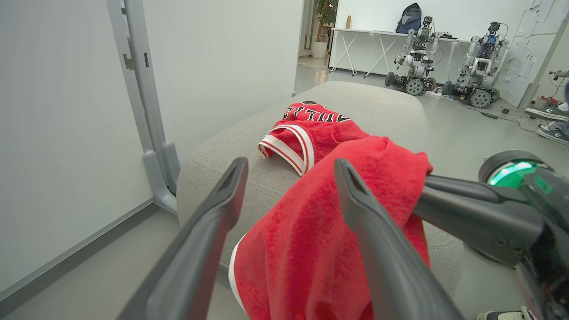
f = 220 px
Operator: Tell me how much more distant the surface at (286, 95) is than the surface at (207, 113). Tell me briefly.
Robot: Close to 0.6 metres.
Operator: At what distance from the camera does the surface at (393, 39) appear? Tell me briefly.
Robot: Close to 3.4 metres.
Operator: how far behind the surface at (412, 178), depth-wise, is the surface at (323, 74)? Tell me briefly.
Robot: 3.8 metres farther.
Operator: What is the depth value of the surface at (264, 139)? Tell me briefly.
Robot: Roughly 0.4 metres.
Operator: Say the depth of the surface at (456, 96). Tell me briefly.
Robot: 2.8 metres from the camera.
